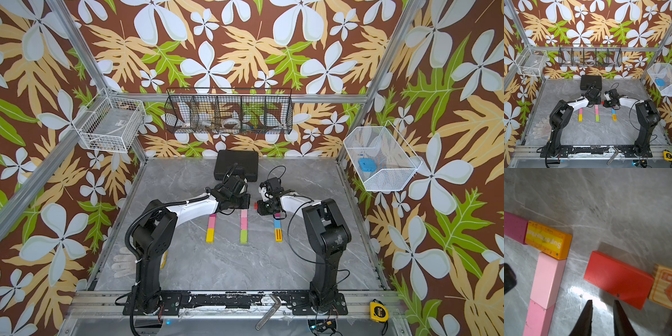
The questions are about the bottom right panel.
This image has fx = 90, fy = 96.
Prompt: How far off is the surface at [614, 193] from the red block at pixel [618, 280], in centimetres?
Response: ~8.3 centimetres

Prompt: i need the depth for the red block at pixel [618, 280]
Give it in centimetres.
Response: About 8.4 centimetres.

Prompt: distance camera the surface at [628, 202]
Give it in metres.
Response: The depth is 0.090 metres.

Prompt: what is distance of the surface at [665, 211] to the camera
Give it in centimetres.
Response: The surface at [665, 211] sits about 7.6 centimetres away.

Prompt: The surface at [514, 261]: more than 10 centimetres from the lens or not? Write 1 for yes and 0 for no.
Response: 1

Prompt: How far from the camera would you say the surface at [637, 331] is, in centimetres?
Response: The camera is 9.1 centimetres from the surface at [637, 331].

